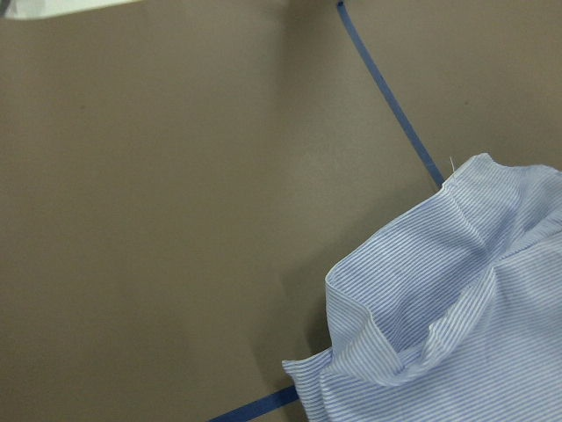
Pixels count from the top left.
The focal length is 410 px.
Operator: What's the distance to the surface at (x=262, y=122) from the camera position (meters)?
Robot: Approximately 0.380 meters.
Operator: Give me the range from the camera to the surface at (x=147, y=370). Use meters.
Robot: About 0.289 meters from the camera.
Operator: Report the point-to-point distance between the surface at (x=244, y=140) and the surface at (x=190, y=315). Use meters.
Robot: About 0.161 meters.
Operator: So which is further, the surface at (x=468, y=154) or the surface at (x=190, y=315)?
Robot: The surface at (x=468, y=154) is the more distant one.
